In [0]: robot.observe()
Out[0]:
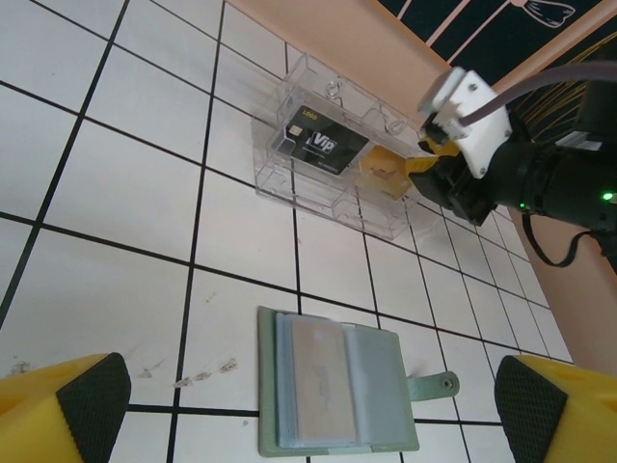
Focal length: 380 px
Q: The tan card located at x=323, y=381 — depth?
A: 29.5 centimeters.
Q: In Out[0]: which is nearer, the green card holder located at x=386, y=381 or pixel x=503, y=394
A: Pixel x=503, y=394.
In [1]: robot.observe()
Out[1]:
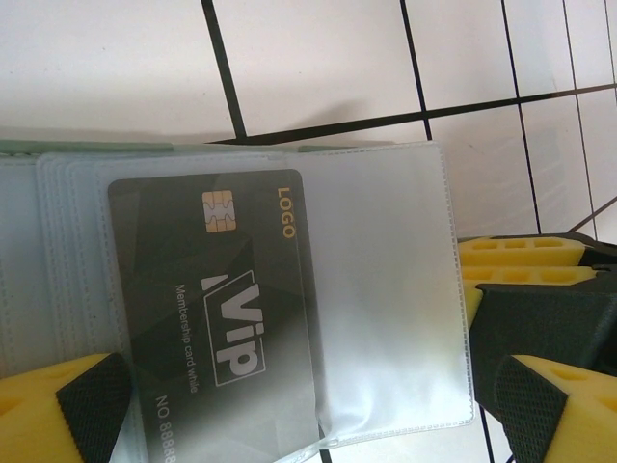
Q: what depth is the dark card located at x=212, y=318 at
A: 10.2 centimeters.
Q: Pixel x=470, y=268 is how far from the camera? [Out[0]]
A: 57.5 centimeters.
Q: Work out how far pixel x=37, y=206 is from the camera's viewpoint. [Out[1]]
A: 8.5 centimeters.
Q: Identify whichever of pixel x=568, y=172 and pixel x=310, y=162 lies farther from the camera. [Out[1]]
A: Pixel x=568, y=172.
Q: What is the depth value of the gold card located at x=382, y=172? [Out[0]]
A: 42.9 centimeters.
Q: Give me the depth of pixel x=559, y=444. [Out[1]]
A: 7.2 centimeters.
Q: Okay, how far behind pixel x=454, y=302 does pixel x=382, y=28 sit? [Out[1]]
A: 4.1 centimeters.
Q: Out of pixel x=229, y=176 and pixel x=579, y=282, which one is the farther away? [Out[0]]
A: Pixel x=579, y=282.
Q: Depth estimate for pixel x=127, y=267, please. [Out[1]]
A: 9.3 centimeters.
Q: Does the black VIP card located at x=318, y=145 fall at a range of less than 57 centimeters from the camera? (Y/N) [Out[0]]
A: Y.
